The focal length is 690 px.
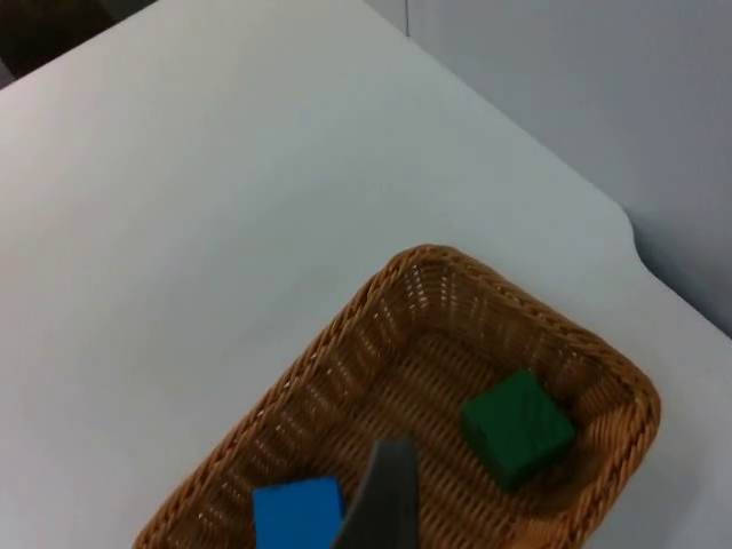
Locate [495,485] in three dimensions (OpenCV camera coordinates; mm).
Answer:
(84, 123, 448)

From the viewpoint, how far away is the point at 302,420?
454 millimetres

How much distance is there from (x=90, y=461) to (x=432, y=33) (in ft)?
1.471

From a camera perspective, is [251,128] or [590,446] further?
[251,128]

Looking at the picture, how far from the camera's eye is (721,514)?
0.440 meters

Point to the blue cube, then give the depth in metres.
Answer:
(299, 512), 0.399 metres

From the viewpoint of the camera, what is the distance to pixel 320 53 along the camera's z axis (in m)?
0.659

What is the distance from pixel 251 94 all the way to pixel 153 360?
267mm

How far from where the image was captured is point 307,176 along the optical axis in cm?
59.2

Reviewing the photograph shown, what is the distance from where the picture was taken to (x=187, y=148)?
2.026 feet

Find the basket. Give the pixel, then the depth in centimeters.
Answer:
(344, 332), 45.0 centimeters

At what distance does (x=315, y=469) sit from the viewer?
46.3cm

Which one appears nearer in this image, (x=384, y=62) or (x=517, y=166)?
(x=517, y=166)

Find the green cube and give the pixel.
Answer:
(517,427)

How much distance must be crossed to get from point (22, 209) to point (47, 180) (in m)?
0.034

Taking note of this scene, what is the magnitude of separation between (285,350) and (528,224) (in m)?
0.215

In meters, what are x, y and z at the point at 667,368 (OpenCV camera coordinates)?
(0.210, 0.052, 0.487)

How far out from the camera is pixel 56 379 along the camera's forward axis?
52.2 centimetres

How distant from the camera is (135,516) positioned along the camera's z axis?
1.541 feet

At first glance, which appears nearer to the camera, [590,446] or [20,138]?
[590,446]
